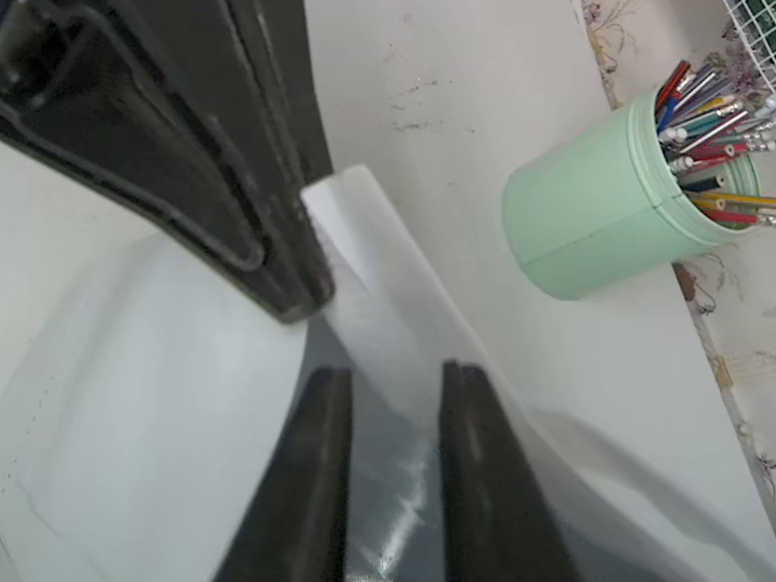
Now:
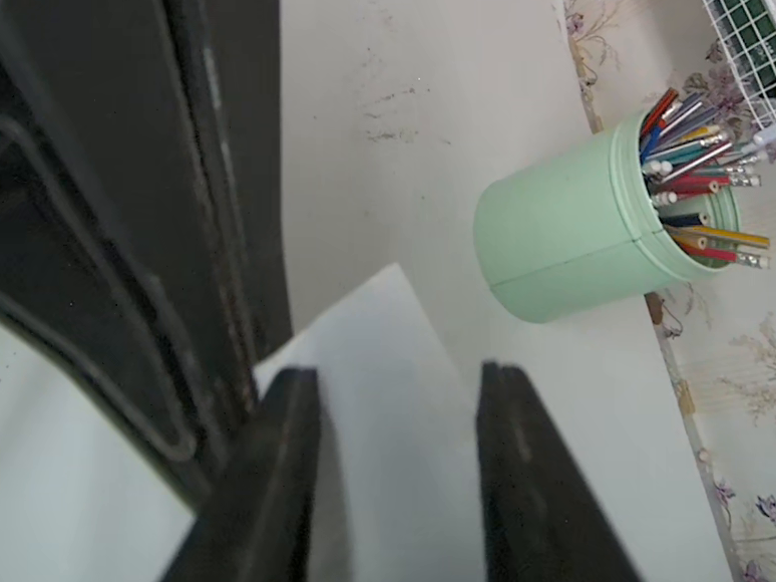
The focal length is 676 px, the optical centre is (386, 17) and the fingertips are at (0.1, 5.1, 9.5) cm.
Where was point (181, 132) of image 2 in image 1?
[219, 10]
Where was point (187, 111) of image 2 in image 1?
out of view
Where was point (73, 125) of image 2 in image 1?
[137, 3]
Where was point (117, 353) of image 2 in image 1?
[193, 199]
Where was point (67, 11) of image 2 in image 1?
out of view
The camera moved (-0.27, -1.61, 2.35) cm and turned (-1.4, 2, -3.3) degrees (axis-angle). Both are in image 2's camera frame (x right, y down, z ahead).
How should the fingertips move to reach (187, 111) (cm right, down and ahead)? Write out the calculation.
In image 1: out of view, so can't triangulate
Depth by eye ≈ 9.4 cm
Right of the camera = (x - centre x) * depth / focal length = (187 - 386) * 9.4 / 676 = -2.8 cm
Down from the camera = (y - centre y) * depth / focal length = (111 - 17) * 9.4 / 676 = 1.3 cm
From the fingertips = (right, down, depth) - fingertips = (-2.8, 1.3, 9.4) - (0.1, 5.1, 9.5) = (-2.9, -3.8, -0.1) cm
If I closed now, would that point be between the fingertips? no
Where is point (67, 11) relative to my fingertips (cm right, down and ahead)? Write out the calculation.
In image 1: out of view, so can't triangulate
Depth by eye ≈ 8.1 cm
Right of the camera = (x - centre x) * depth / focal length = (67 - 386) * 8.1 / 676 = -3.8 cm
Down from the camera = (y - centre y) * depth / focal length = (11 - 17) * 8.1 / 676 = -0.1 cm
From the fingertips = (right, down, depth) - fingertips = (-3.8, -0.1, 8.1) - (0.1, 5.1, 9.5) = (-3.9, -5.2, -1.4) cm
If I closed now, would that point be between the fingertips? no
